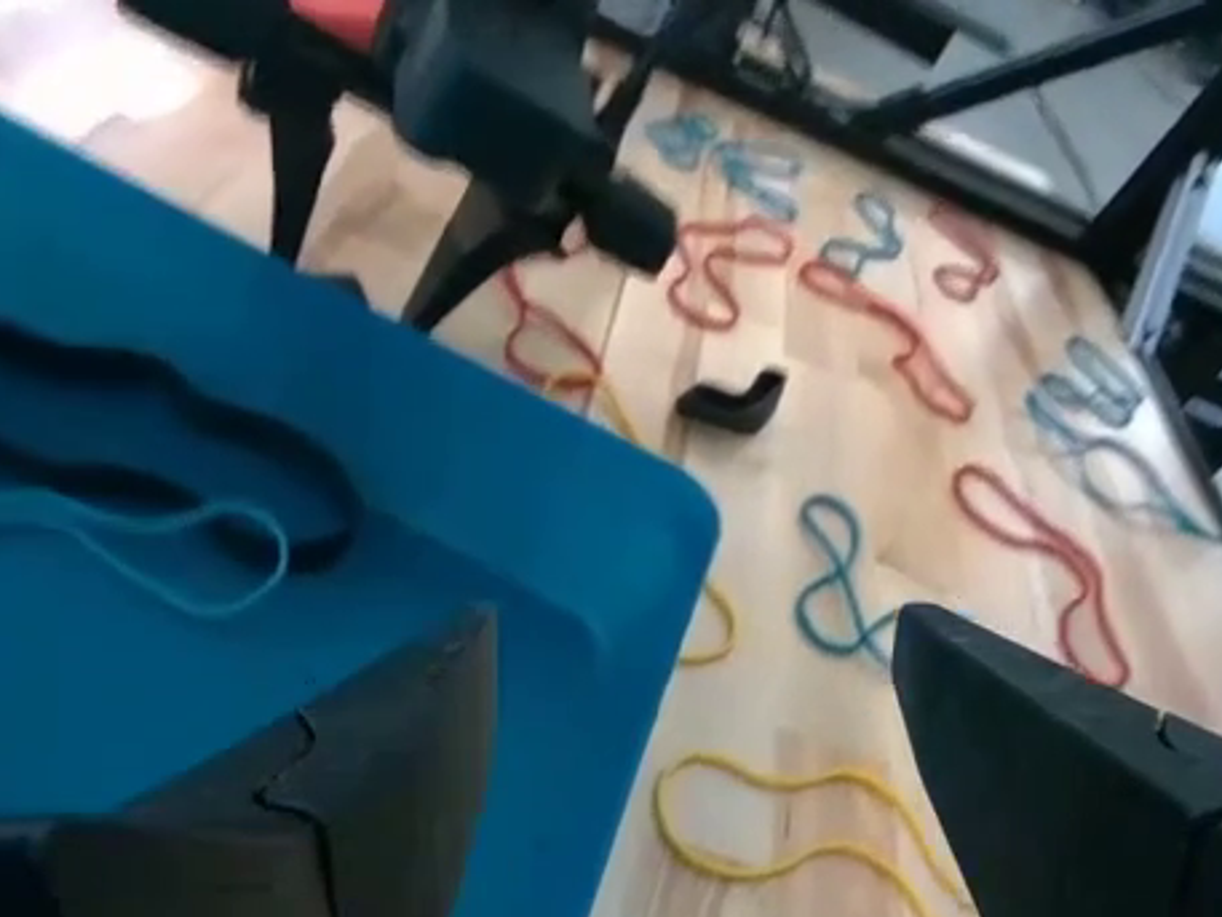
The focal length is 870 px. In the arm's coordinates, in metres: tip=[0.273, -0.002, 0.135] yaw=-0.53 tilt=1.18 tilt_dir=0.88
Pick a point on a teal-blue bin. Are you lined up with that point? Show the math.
Teal-blue bin: at (46, 693)
Going straight down, the gripper lands: below the picture
Gap right in the picture ≈ -0.109 m
Gap up in the picture ≈ 0.053 m
Picture right, in the arm's axes = (cos(yaw), sin(yaw)) = (cos(-0.53), sin(-0.53)) = (0.863, -0.506)
Picture up, in the arm's axes = (-sin(yaw), cos(yaw)) = (0.506, 0.863)
Move = gap right · picture right + gap up · picture up = -0.109 · (0.863, -0.506) + 0.053 · (0.506, 0.863) = (-0.067, 0.101) m
Goal = tip + move = (0.273, -0.002) + (-0.067, 0.101) = (0.206, 0.099) m
Distance to move = √((-0.067)² + 0.101²) = 0.121 m
Lined up (within 0.02 m)? 0.121 ≥ 0.02, so no
